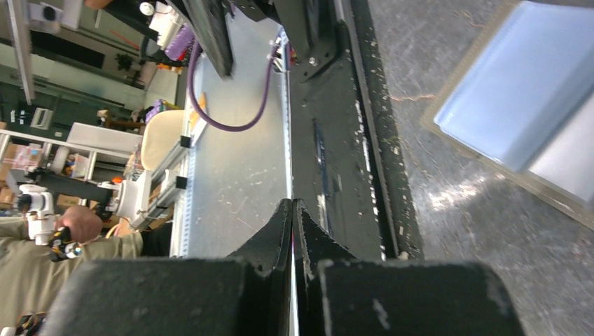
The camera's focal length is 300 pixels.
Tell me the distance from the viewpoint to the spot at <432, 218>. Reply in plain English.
Seen from the camera, the spot at <432, 218> lies at a depth of 229 millimeters.

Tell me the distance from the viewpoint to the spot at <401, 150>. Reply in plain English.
Seen from the camera, the spot at <401, 150> lies at a depth of 263 millimeters.

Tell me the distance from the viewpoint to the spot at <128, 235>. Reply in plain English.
Seen from the camera, the spot at <128, 235> lies at a depth of 1016 millimeters.

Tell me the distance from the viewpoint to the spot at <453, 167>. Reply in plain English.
Seen from the camera, the spot at <453, 167> lies at a depth of 225 millimeters.

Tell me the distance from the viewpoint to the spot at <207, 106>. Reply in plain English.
Seen from the camera, the spot at <207, 106> lies at a depth of 704 millimeters.

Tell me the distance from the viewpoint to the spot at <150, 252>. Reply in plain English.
Seen from the camera, the spot at <150, 252> lies at a depth of 1005 millimeters.

